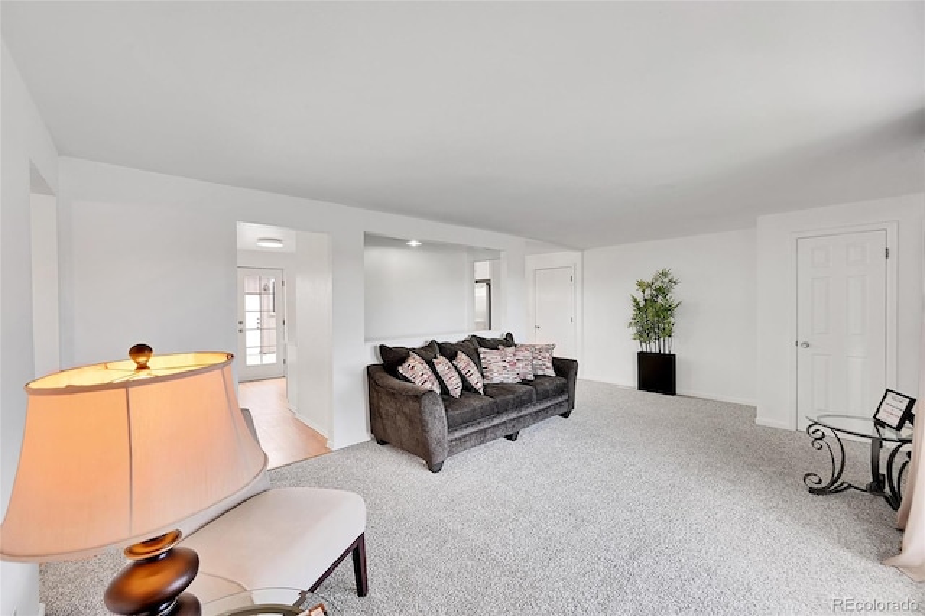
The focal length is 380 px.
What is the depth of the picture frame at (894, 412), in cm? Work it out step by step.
Edge pixels: (875, 410), (913, 424)
Physical span ≈ 26.4 cm
Span in the image = √((913 − 875)² + (424 − 410)²) = 40 px
Depth = focal length × physical span ÷ span in the image = 380 × 26.4 ÷ 40 = 250.8 cm
